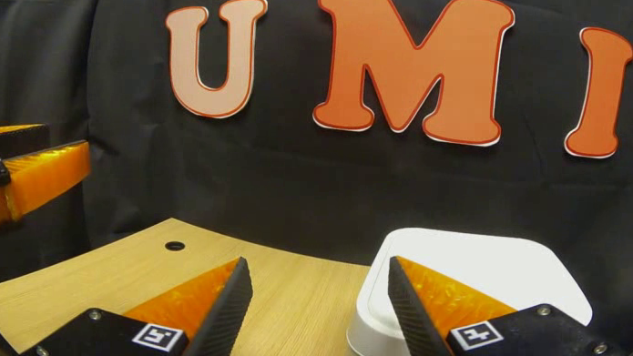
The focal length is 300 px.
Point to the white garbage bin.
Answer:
(474,276)

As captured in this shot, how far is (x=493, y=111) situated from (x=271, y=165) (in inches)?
18.25

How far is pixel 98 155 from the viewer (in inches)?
26.20

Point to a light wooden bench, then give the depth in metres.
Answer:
[131,276], 0.557 metres

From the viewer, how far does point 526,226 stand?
1.591 feet

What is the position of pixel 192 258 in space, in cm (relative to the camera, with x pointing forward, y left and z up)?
(68.3, 31.5, -24.4)

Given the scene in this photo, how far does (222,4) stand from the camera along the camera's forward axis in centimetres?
52.2

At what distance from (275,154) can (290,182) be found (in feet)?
0.252

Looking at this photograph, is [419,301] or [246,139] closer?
[419,301]

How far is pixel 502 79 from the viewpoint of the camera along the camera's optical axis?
0.397 metres

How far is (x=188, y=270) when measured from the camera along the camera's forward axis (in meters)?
0.632

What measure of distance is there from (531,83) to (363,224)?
458mm

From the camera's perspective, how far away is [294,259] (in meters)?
0.726

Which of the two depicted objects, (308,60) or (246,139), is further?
(246,139)

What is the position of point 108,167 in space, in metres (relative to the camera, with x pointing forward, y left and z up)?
(0.689, 0.598, 0.012)

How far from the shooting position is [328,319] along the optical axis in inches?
20.97

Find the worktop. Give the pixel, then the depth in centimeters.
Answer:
[278, 348], 44.8 centimeters

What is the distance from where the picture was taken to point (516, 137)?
0.428 m

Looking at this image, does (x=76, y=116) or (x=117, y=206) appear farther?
(x=117, y=206)

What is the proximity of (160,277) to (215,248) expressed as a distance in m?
0.188
